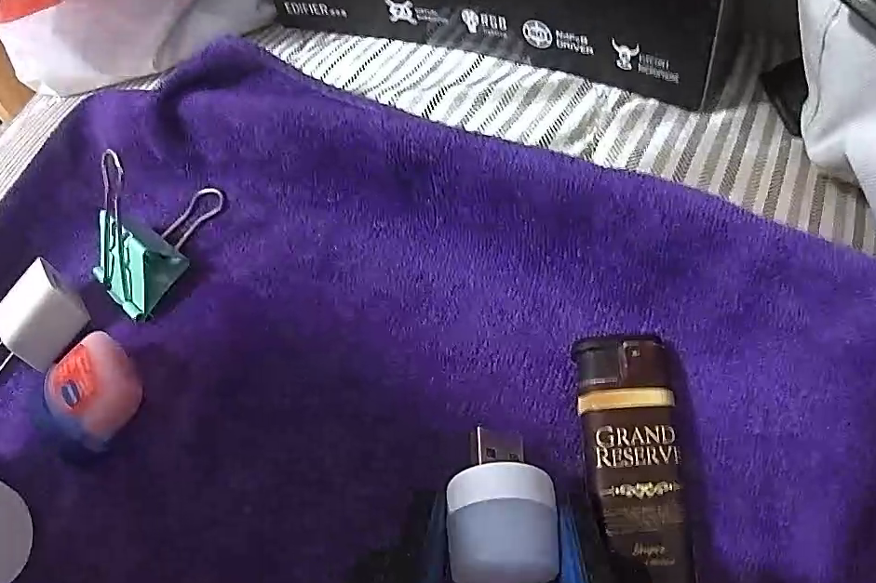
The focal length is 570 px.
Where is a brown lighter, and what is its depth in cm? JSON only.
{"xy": [633, 466], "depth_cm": 12.2}
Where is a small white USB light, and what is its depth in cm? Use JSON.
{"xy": [503, 524], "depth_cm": 10.8}
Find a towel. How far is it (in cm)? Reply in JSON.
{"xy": [395, 290], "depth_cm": 15.8}
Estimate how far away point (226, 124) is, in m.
0.164
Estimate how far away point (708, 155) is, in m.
0.179
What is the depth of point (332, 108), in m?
0.151
